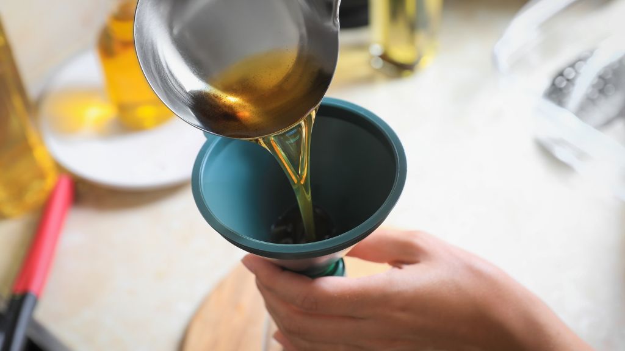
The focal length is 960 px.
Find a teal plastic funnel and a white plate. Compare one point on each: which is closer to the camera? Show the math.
Teal plastic funnel: pixel (334, 180), depth ~ 59.6 cm
White plate: pixel (105, 136), depth ~ 76.8 cm
Depths: 59.6 < 76.8
Answer: teal plastic funnel
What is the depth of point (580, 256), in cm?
67.0
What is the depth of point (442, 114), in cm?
77.8
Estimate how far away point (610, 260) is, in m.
0.67
